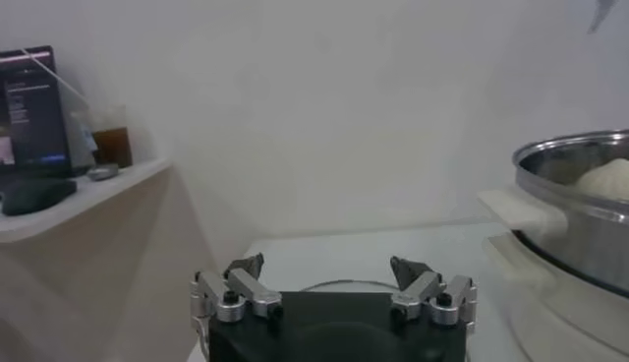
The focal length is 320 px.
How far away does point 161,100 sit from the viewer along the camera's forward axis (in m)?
0.680

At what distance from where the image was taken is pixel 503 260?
33.4 cm

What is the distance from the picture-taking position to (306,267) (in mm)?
600

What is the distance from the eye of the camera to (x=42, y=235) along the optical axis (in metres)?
0.798

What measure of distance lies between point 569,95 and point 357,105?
0.394 m

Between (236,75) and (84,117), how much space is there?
0.312 m

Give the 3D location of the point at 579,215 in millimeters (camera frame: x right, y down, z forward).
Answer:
(211, 27, 257)

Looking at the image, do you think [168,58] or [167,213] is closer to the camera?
[168,58]

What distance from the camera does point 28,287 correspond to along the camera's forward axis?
848mm

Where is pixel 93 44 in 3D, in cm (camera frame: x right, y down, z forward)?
(-46.1, -28.5, 66.3)

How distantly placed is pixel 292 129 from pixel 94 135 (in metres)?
0.394

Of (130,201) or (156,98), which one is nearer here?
(156,98)

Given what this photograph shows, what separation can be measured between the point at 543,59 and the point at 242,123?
0.589 metres

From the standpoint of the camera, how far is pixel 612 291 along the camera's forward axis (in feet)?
0.800

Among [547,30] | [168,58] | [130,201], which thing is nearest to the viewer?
[547,30]

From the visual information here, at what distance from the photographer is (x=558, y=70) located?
1.932ft

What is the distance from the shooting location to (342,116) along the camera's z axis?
652 millimetres

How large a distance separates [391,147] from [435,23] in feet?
0.787

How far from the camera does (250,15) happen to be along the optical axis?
61.8cm

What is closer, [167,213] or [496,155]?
[496,155]

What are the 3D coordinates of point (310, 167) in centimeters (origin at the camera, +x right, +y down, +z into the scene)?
(-1.3, -3.1, 68.7)

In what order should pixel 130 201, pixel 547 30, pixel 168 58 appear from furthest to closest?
pixel 130 201 > pixel 168 58 > pixel 547 30

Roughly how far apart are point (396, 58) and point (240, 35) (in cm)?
30.6
